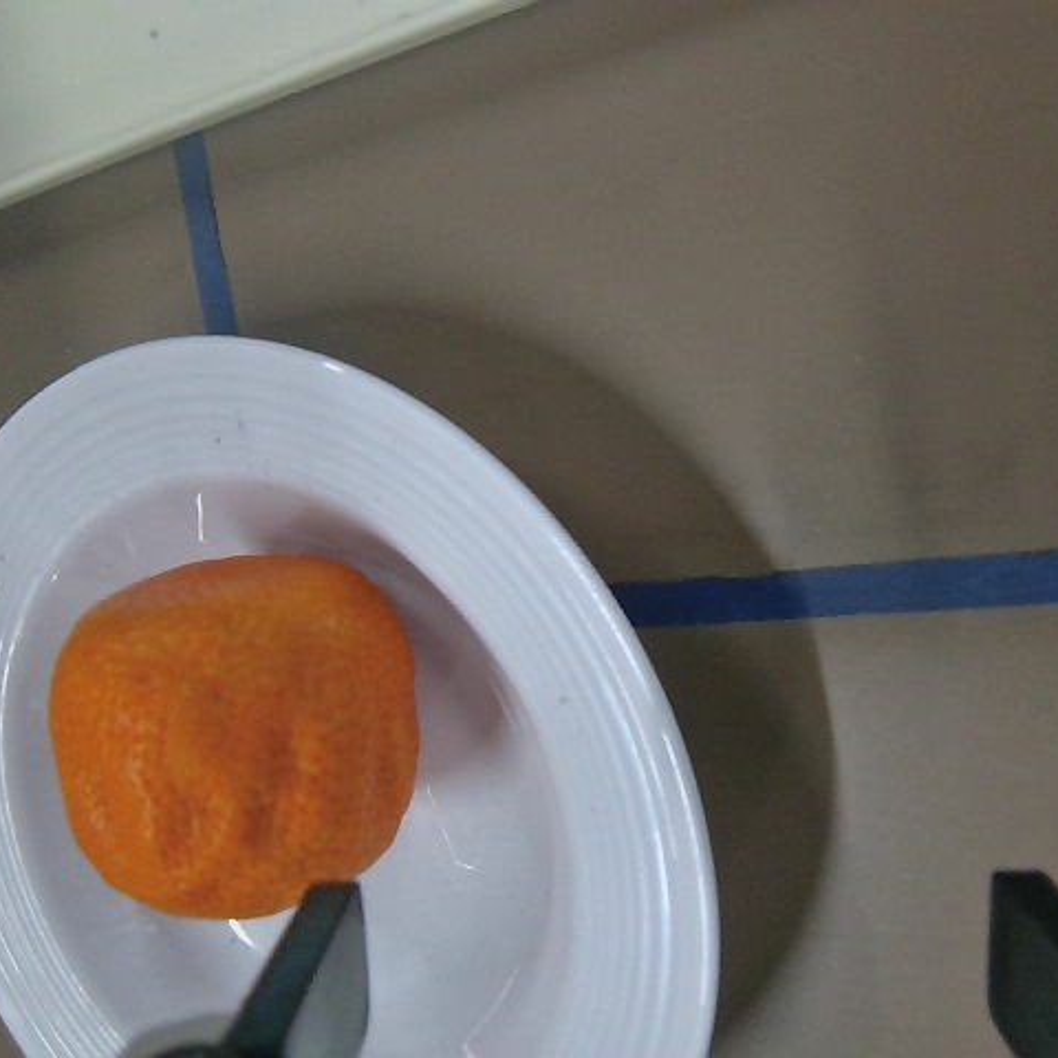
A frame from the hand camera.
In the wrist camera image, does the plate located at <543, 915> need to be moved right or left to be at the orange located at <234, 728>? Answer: left
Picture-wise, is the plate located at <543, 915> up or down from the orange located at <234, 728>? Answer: down
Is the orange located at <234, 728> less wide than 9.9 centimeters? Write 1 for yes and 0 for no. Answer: 1
